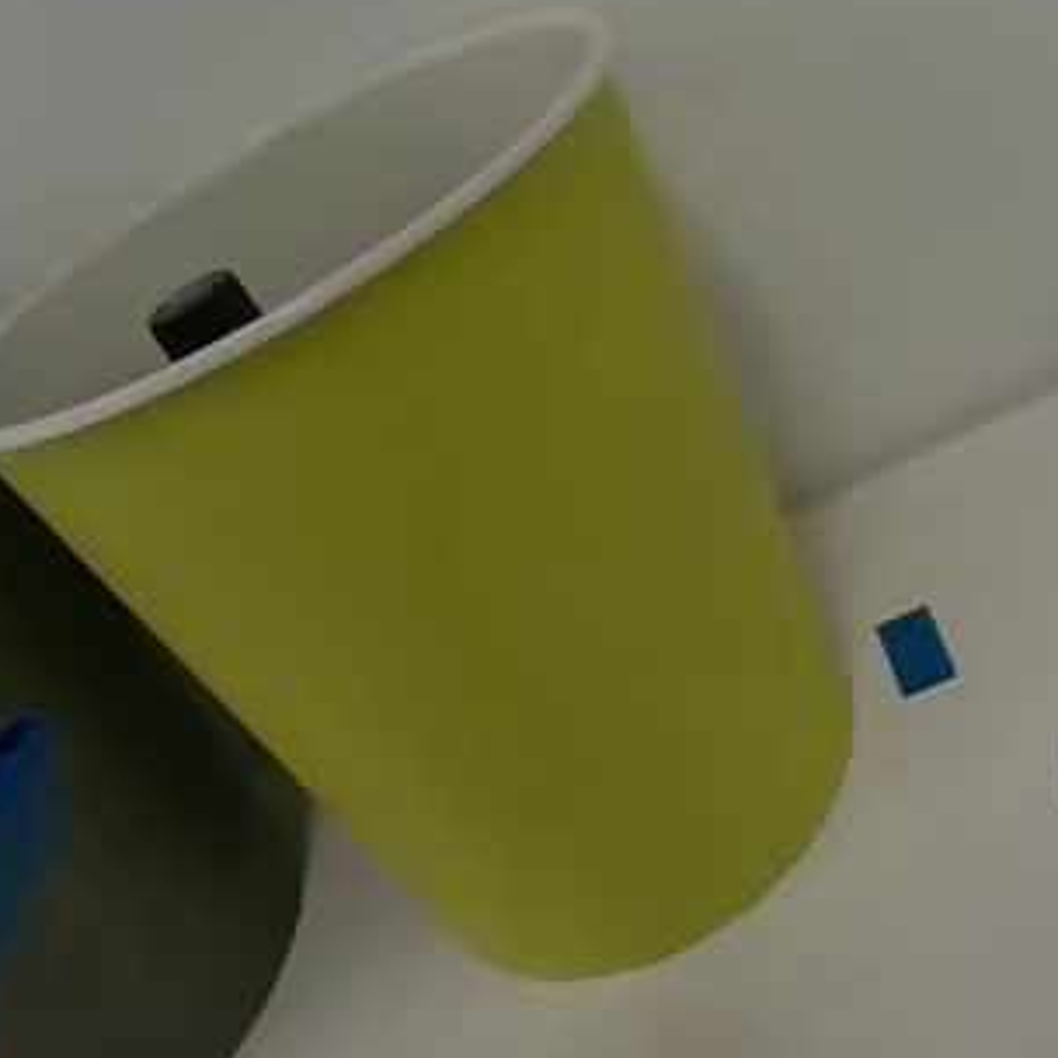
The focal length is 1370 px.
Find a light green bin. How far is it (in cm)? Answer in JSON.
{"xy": [468, 617], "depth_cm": 32.9}
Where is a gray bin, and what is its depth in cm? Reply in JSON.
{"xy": [116, 892], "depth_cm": 40.4}
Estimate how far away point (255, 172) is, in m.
0.46
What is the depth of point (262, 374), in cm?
28.5
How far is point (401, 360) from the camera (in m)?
0.29
